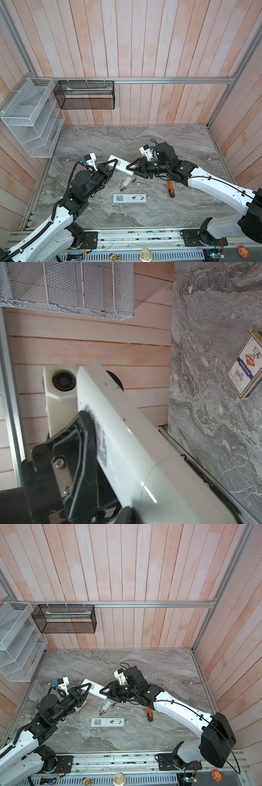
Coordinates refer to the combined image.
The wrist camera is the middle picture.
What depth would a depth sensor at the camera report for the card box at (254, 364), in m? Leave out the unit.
0.267
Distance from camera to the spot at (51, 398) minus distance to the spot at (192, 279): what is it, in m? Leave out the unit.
-0.249
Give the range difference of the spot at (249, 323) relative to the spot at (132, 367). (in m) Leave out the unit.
-0.358
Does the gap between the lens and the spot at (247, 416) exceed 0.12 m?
yes
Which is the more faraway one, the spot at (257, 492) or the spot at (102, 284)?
spot at (102, 284)
